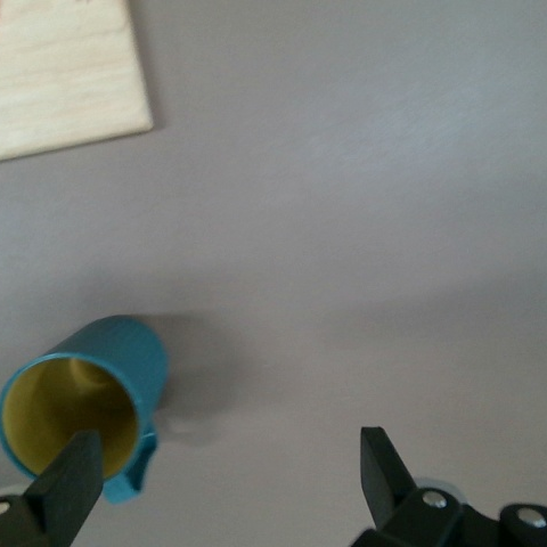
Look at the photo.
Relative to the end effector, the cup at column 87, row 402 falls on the left.
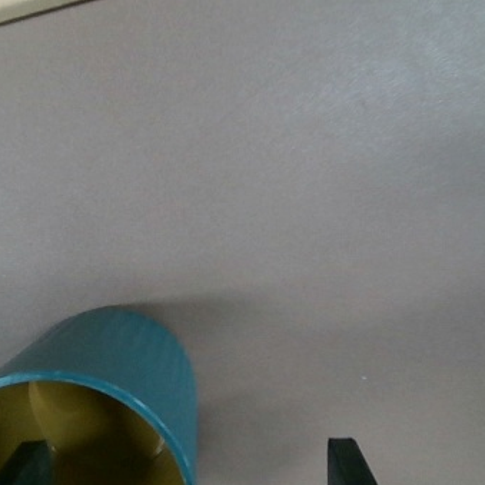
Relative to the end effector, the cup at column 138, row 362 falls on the left.
